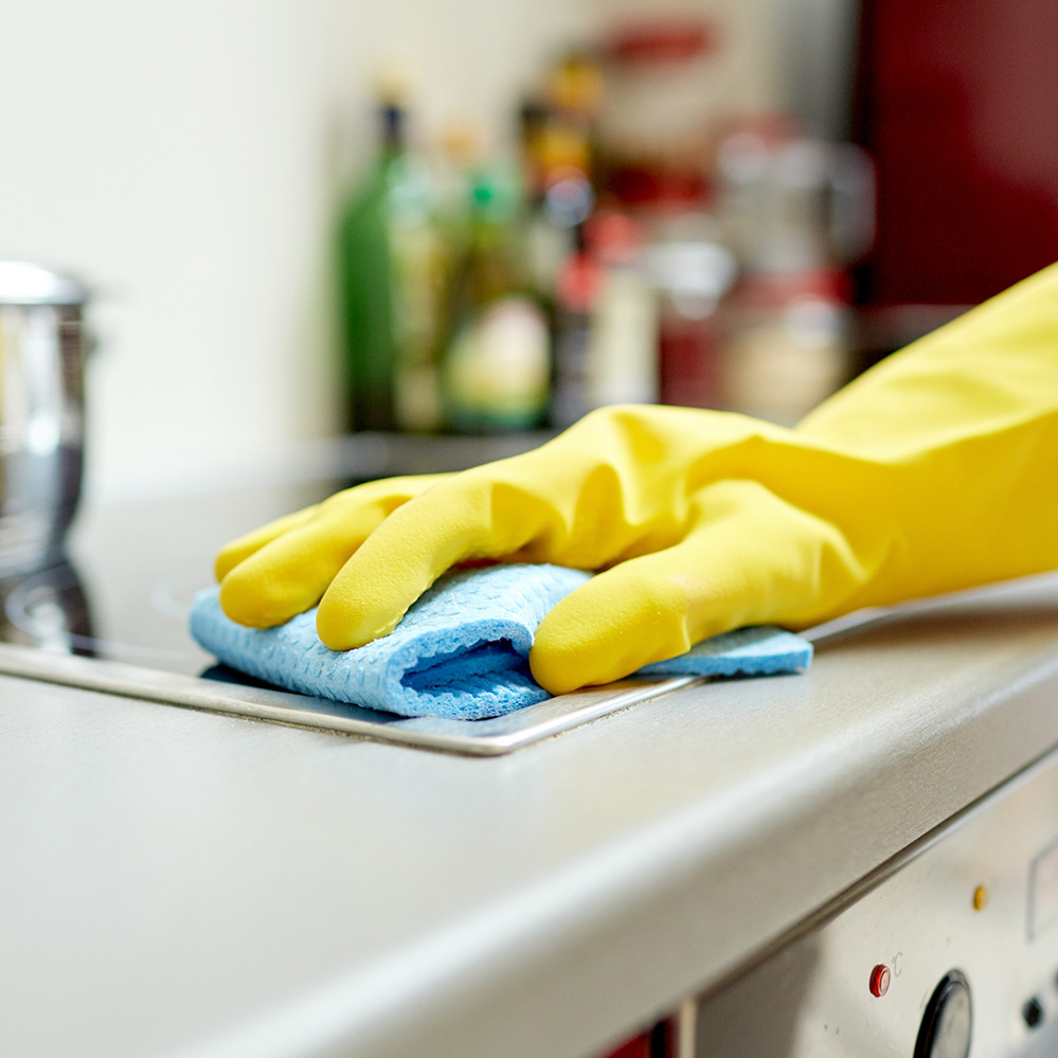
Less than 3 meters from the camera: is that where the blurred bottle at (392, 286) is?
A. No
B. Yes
B
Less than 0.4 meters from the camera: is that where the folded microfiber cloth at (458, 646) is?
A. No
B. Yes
A
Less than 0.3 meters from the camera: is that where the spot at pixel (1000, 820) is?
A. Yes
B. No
B
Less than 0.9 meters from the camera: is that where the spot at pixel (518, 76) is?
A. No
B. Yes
A
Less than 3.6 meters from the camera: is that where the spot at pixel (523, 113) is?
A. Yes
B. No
A
